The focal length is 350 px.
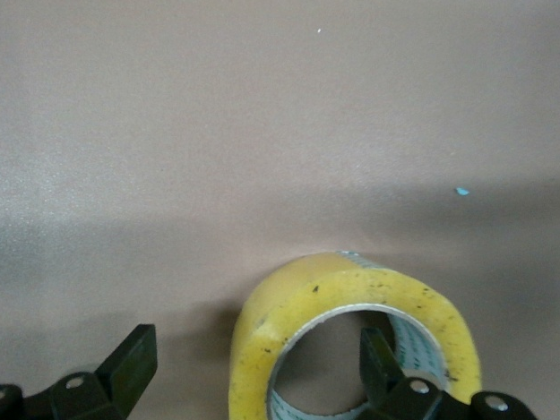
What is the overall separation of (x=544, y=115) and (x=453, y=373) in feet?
0.524

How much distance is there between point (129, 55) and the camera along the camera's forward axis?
0.172 metres

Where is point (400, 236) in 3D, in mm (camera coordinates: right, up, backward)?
(67, -15, -192)

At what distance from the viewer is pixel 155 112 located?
0.174m

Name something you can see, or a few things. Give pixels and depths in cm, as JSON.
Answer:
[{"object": "tape", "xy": [348, 296], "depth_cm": 13.8}]

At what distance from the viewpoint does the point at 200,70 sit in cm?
17.7

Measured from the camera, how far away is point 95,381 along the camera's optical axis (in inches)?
4.22

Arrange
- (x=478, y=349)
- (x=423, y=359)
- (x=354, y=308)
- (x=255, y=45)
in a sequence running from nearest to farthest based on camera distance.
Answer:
(x=354, y=308) < (x=423, y=359) < (x=255, y=45) < (x=478, y=349)

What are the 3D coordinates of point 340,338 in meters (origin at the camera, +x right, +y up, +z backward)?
(0.033, -0.071, -0.189)

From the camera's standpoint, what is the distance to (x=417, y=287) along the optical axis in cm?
14.0

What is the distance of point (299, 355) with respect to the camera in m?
0.186

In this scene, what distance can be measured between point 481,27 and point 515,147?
0.071 m

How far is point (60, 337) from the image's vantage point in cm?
17.1

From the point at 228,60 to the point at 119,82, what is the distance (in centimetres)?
5.5

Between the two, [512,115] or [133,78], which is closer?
[133,78]

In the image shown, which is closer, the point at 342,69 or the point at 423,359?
the point at 423,359

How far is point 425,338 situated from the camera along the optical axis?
0.146 metres

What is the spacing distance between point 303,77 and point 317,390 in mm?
169
